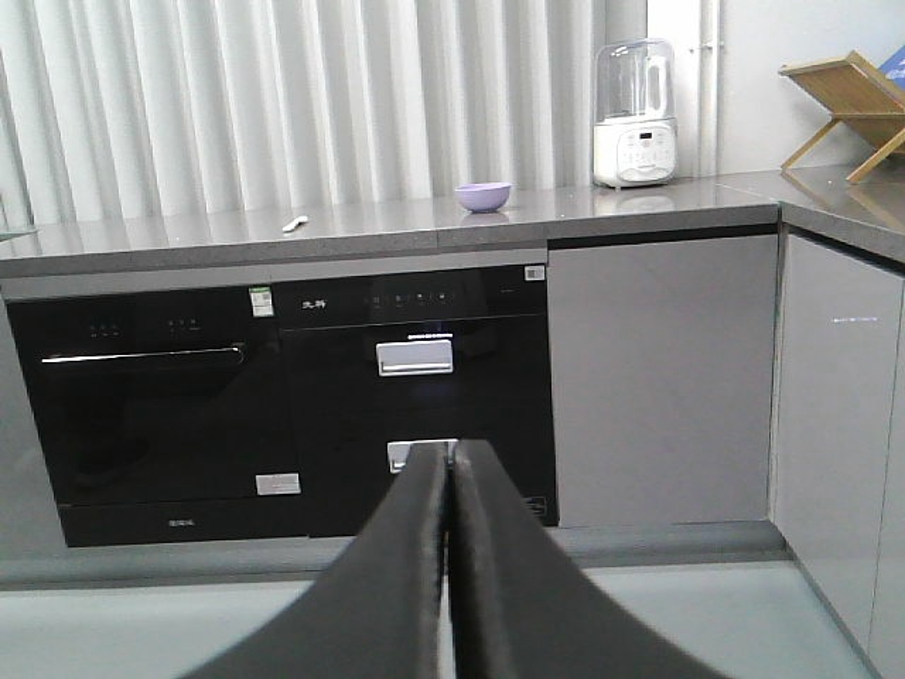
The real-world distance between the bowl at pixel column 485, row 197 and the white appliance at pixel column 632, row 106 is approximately 2 ft.
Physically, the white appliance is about 1 ft in length.
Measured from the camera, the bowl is 5 ft away.
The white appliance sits 6 ft from the camera.
